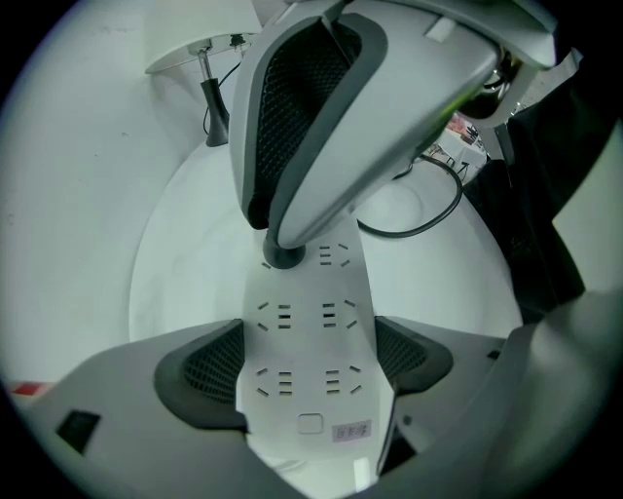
Comparing the spot at pixel (284, 134) and the spot at pixel (356, 248), the smaller distance from the camera belongs to the spot at pixel (284, 134).
The camera is separated from the spot at pixel (295, 354) by 0.082 m.
The vector from the spot at pixel (284, 134) to the spot at pixel (356, 248) has a length of 0.098 m.
Looking through the camera, the spot at pixel (282, 380) is about 0.074 m away.
In this image, the depth of the spot at pixel (249, 335) is roughly 0.086 m.
